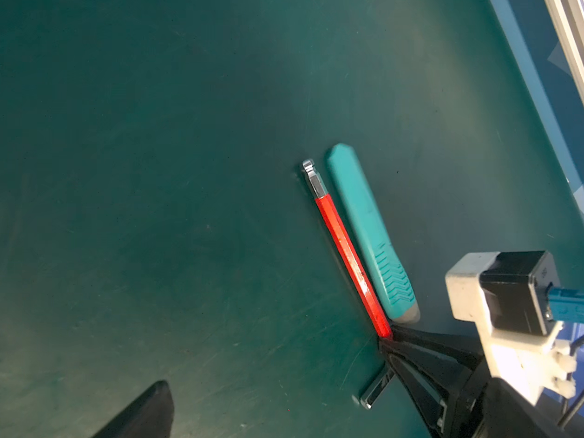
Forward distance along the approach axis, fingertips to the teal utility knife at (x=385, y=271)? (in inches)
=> 5.2 in.
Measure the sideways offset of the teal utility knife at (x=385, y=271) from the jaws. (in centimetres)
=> 4.7 cm right.
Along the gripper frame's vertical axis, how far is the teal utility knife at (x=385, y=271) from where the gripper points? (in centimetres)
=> 6.1 cm down.
